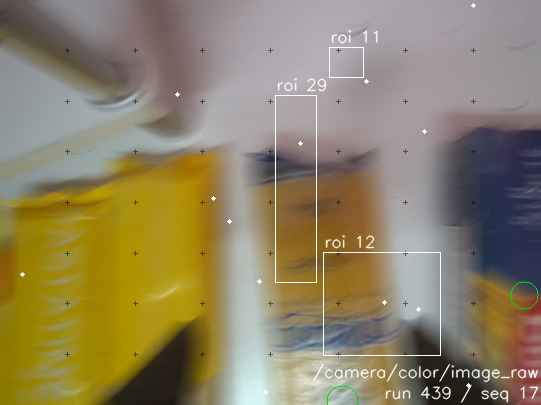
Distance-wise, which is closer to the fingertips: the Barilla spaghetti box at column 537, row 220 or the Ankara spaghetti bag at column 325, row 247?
The Ankara spaghetti bag.
